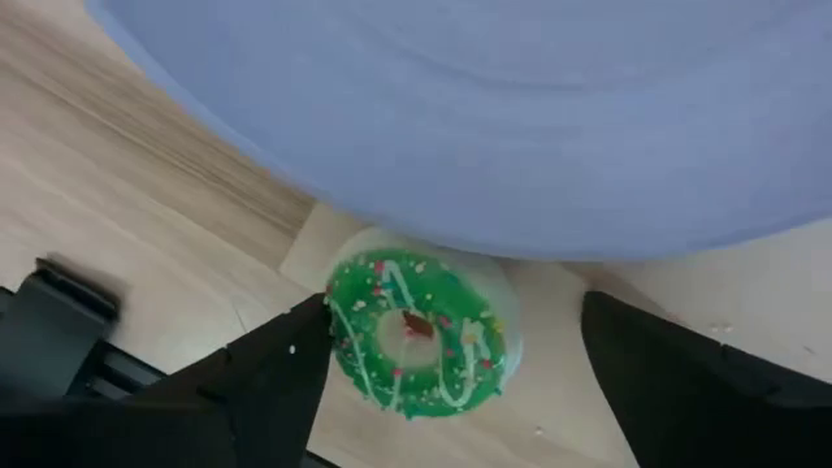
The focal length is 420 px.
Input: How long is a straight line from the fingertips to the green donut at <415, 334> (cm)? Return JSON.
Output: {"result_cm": 1.7}
